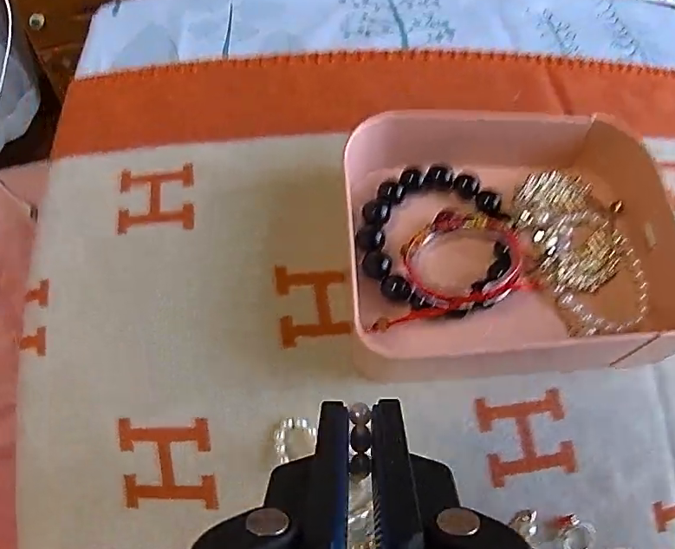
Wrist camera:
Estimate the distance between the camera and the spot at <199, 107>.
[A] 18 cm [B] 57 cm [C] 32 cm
C
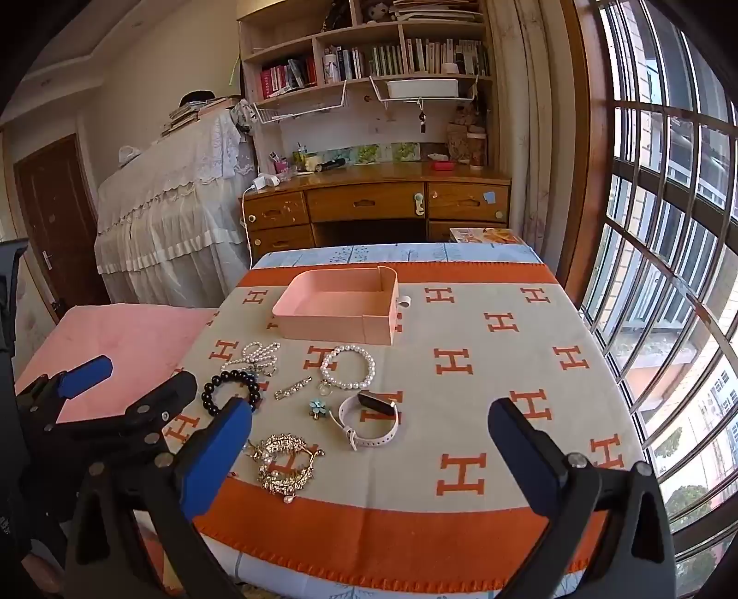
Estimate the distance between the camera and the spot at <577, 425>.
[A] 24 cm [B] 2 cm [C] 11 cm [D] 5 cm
A
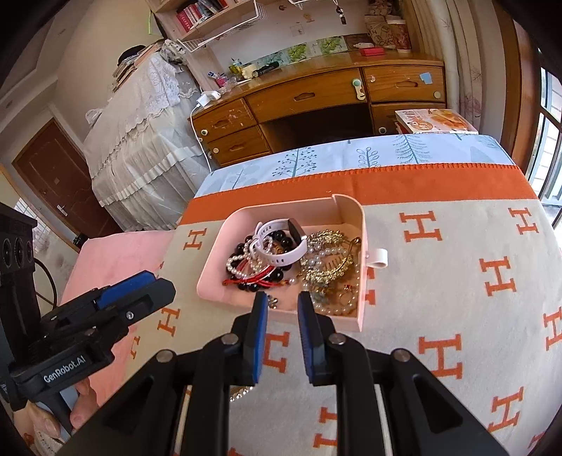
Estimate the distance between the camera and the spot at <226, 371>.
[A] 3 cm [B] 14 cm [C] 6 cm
C
